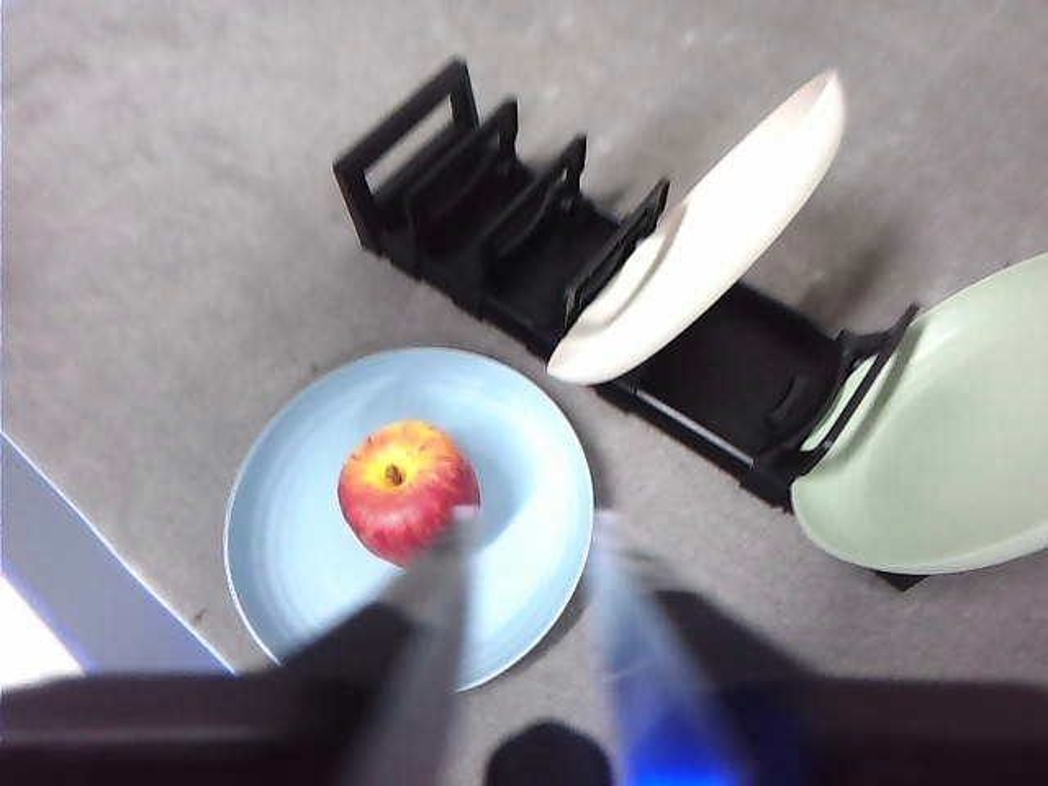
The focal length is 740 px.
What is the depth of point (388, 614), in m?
0.092
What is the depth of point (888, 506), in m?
0.366
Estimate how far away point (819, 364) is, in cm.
45.5
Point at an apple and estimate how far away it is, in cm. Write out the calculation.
Pixel: (406, 485)
Opposite edges: (353, 531), (454, 441)
Span in pixels = sqrt((454 - 353)^2 + (531 - 441)^2) = 135 px
Real span: about 6.7 cm
Distance = focal length * real span / span in pixels = 740 * 6.7 / 135 = 36.7 cm
